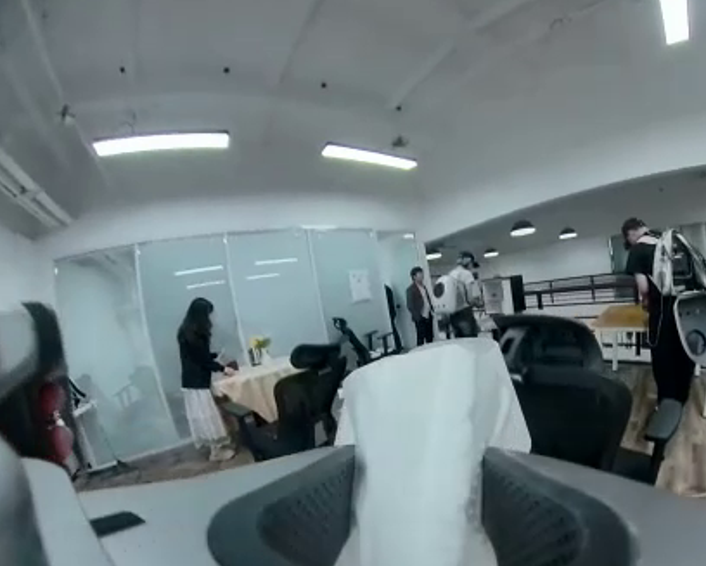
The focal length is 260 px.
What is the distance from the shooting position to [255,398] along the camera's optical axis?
2317mm

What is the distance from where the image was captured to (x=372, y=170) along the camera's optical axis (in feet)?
14.784

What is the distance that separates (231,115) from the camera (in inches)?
115.81

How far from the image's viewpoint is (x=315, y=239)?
3.973 meters

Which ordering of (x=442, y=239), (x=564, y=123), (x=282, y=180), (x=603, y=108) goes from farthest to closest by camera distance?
(x=442, y=239)
(x=282, y=180)
(x=564, y=123)
(x=603, y=108)

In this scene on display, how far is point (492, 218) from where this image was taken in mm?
3516

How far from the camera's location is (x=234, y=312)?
333.4 cm

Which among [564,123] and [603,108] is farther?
[564,123]

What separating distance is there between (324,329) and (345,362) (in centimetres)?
229.6

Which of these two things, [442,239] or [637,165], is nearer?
[637,165]

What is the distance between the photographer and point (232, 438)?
262.3 centimetres

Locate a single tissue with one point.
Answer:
(421, 459)

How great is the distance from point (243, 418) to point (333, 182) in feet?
11.864

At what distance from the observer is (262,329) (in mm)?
3441

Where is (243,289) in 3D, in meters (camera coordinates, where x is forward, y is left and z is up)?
(3.430, 1.411, -0.066)

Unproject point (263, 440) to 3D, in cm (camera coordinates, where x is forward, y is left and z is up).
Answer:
(153.5, 62.1, -97.6)

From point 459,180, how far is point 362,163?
64.58 inches

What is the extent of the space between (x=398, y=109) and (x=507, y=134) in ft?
5.081
